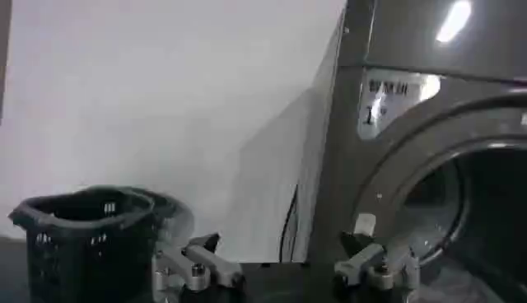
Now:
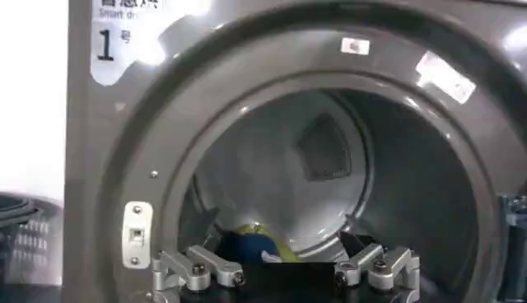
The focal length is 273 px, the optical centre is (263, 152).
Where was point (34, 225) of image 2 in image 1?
[166, 220]
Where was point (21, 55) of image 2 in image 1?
[173, 83]
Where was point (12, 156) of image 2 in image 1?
[155, 162]
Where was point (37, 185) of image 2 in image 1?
[170, 187]
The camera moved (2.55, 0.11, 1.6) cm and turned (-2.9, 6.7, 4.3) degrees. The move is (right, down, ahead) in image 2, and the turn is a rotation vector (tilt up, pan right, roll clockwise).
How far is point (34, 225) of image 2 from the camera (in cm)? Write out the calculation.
Same point in image 1: (166, 220)
Lens distortion: small
Corrected for the turn = (166, 220) rotated by (2.9, -6.7, -4.3) degrees = (135, 217)
Parallax in x = 135 - 34 = 101 px
Pixels from centre = 135 - 263 = -128 px
Depth = (focal length · move right - pixels from centre · move ahead) / parallax = (273 · 2.55 - (-128) · 1.6) / 101 = (696.15 - (-204.8)) / 101 = 900.95 / 101 = 8.9 cm
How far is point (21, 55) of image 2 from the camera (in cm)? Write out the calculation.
Same point in image 1: (173, 83)
Lens distortion: small
Corrected for the turn = (173, 83) rotated by (2.9, -6.7, -4.3) degrees = (129, 73)
Parallax in x = 129 - 21 = 108 px
Pixels from centre = 129 - 263 = -134 px
Depth = (focal length · move right - pixels from centre · move ahead) / parallax = (273 · 2.55 - (-134) · 1.6) / 108 = (696.15 - (-214.4)) / 108 = 910.55 / 108 = 8.4 cm
